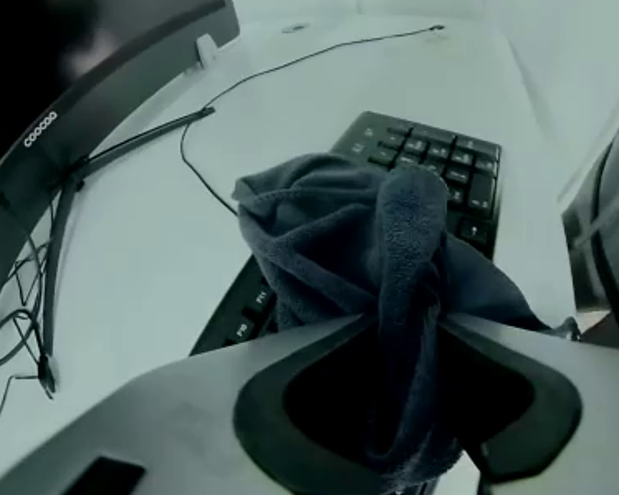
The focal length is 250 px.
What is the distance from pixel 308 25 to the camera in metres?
0.456

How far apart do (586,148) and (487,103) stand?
2.279 feet

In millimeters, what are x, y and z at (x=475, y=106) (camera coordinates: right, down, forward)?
(170, -148, 196)

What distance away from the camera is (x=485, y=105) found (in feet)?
0.632

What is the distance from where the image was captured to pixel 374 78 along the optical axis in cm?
26.5

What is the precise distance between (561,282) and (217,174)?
29.5cm

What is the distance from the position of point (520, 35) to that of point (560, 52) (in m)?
0.117

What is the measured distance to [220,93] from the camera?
34.0 centimetres

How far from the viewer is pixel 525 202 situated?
0.136 meters

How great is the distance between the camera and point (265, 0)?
21.05 inches

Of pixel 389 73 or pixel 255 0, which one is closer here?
pixel 389 73

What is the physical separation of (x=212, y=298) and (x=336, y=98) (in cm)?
23.9

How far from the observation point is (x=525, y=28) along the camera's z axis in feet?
0.919

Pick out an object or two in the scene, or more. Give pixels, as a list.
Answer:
- dark cloth (359,242)

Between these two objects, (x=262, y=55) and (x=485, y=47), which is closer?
(x=485, y=47)

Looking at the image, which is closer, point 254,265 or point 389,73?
point 254,265

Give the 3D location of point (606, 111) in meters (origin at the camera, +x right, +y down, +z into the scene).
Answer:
(0.792, -0.344, 0.293)

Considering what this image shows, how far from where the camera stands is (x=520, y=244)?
0.127 metres
